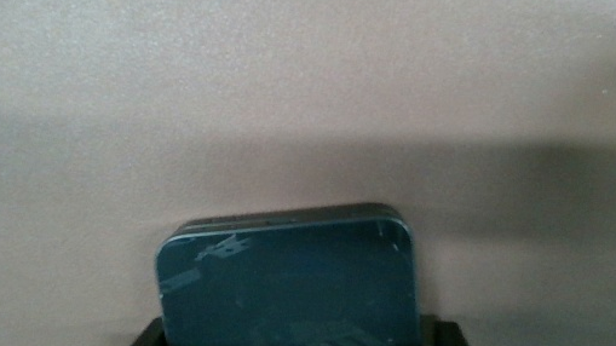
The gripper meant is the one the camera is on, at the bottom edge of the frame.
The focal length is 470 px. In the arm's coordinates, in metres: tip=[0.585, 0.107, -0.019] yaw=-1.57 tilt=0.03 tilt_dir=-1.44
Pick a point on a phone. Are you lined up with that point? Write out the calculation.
Phone: pixel (291, 307)
Going straight down, the gripper lands at: (309, 335)
Offset right in the image ≈ -0.004 m
Offset up in the image ≈ 0.022 m
Image right, in the arm's axes = (cos(yaw), sin(yaw)) = (cos(-1.57), sin(-1.57)) = (0.001, -1.000)
Image up, in the arm's axes = (-sin(yaw), cos(yaw)) = (1.000, 0.001)
Move = offset right × image right + offset up × image up = -0.004 × (0.001, -1.000) + 0.022 × (1.000, 0.001) = (0.022, 0.004) m
New position = tip + move = (0.585, 0.107) + (0.022, 0.004) = (0.607, 0.111) m
Length of the move = √(0.022² + 0.004²) = 0.022 m
Lined up (within 0.02 m)? 0.022 ≥ 0.02, so no
